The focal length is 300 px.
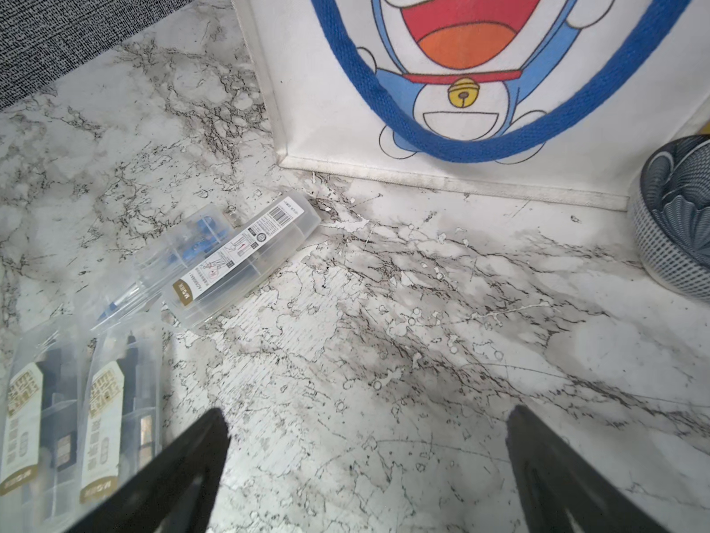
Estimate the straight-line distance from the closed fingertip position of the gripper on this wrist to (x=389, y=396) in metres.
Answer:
0.104

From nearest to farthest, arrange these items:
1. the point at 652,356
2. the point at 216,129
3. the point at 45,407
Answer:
the point at 652,356 < the point at 45,407 < the point at 216,129

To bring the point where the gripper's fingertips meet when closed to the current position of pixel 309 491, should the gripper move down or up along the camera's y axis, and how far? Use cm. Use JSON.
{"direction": "down", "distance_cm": 7.4}

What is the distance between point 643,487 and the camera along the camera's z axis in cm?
15.8

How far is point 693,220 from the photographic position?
203 millimetres

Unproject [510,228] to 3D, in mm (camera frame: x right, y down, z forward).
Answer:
(127, -29, 238)

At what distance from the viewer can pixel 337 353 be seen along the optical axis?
21.2cm

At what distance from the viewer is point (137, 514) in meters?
0.066

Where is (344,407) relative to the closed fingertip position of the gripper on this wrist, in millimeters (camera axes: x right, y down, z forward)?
(-11, 36, 99)

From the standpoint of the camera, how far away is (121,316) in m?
0.235

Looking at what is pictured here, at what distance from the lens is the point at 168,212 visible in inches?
11.55

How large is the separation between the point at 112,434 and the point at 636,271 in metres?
0.366

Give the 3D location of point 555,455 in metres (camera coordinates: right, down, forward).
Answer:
(0.052, 0.045, 0.076)

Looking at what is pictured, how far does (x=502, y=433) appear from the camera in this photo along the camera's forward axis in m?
0.178

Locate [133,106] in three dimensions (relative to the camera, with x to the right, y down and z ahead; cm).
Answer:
(-27.8, -18.9, 38.3)

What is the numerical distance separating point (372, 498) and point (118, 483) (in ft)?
0.476

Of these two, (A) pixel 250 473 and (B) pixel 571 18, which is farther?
(A) pixel 250 473

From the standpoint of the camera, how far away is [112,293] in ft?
0.813

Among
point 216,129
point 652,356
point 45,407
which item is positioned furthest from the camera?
point 216,129

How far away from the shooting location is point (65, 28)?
0.464 meters

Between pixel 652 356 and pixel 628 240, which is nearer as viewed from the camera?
pixel 652 356

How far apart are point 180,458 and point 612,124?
28.1 centimetres

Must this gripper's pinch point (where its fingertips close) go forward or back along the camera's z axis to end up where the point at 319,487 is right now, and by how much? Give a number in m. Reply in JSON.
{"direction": "forward", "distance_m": 0.082}

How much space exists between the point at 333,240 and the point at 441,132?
115 mm

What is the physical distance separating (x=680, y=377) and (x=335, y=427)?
0.216 m

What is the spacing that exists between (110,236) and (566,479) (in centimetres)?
36.1

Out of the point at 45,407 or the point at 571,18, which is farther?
the point at 45,407
